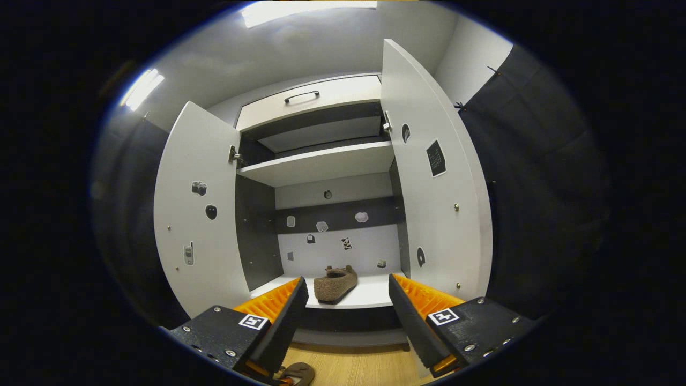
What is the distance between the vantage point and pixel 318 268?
0.652 m

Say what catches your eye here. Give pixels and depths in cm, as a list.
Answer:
- shelf [370, 297]: 39.4 cm

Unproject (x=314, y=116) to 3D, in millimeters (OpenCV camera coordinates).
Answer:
(-98, -302, 499)

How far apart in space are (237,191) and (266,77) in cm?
248.3

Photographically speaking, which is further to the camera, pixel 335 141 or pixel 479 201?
pixel 335 141

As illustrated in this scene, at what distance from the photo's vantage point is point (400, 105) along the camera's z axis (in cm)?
26.6

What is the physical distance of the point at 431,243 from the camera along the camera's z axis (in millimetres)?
223

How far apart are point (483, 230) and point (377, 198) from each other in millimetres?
571

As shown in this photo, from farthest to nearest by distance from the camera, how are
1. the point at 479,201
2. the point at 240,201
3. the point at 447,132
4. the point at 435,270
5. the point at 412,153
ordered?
the point at 240,201 > the point at 412,153 > the point at 435,270 > the point at 447,132 > the point at 479,201

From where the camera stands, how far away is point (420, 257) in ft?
0.901

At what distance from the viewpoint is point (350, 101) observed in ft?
1.454

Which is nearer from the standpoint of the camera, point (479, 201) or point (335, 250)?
point (479, 201)

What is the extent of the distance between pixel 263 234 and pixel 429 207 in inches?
22.77

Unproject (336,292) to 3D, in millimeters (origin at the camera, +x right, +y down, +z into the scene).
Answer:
(-20, 276, 371)

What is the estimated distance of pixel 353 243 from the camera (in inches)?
25.79

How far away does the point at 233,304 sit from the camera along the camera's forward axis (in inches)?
11.85

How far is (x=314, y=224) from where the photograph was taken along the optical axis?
68.7 centimetres

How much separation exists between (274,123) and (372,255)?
669 millimetres
